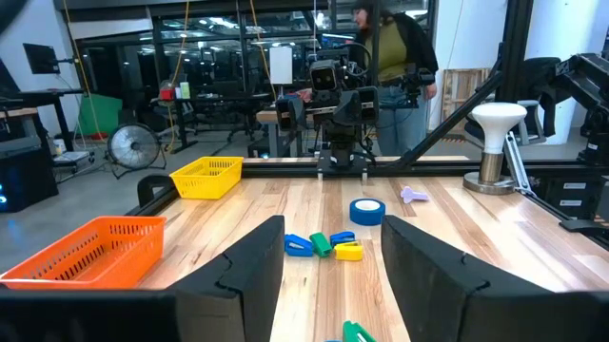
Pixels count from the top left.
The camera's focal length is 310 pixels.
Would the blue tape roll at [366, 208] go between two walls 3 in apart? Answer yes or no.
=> yes
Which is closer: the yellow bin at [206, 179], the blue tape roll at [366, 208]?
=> It looks like the blue tape roll is nearer.
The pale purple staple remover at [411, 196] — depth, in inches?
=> I'd estimate 24.4 in.
